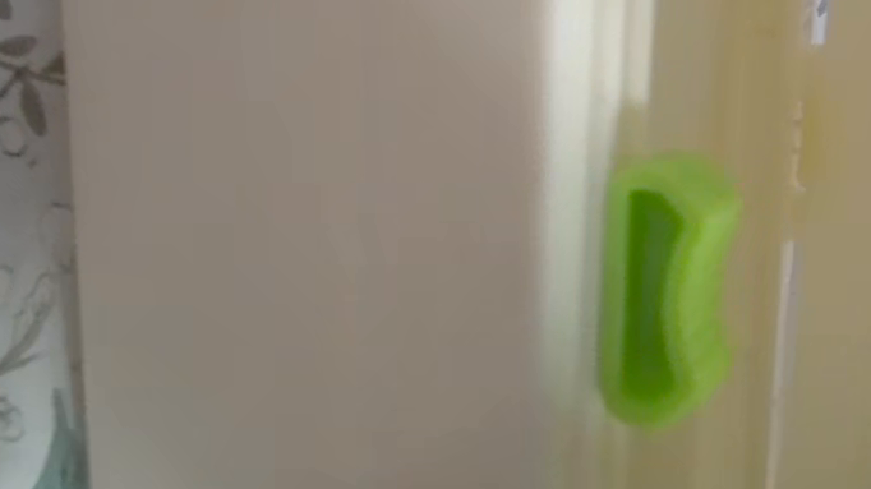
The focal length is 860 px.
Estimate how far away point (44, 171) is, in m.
0.118
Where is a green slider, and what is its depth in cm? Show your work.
Location: (667, 299)
Opposite edges: (658, 426), (677, 154)
Size in pixels = √((677 − 658)² + (426 − 154)²) = 273 px
True size ≈ 2.5 cm
Depth = focal length × true size / size in pixels = 860 × 2.5 / 273 = 7.9 cm
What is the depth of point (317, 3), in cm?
8.6
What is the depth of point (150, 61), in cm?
10.3
